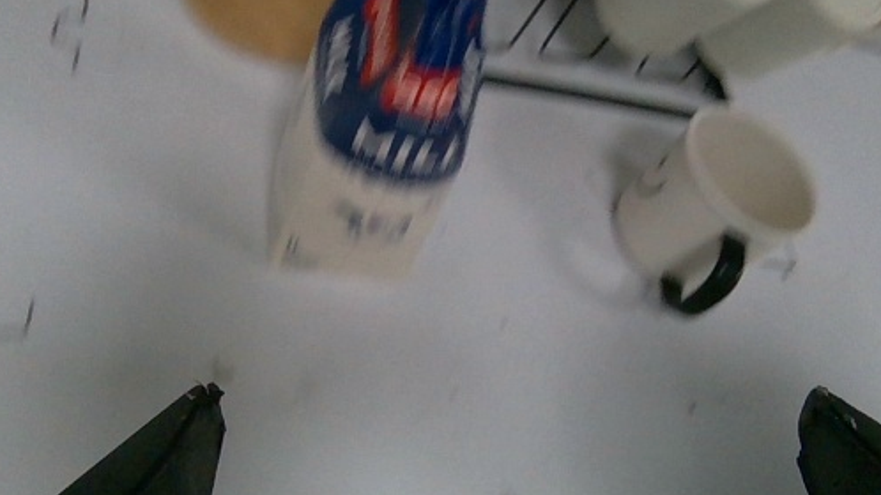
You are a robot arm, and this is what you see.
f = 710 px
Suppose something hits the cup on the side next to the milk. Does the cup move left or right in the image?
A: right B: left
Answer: A
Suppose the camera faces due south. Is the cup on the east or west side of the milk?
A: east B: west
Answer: B
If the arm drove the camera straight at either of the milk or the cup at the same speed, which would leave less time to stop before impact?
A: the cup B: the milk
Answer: B
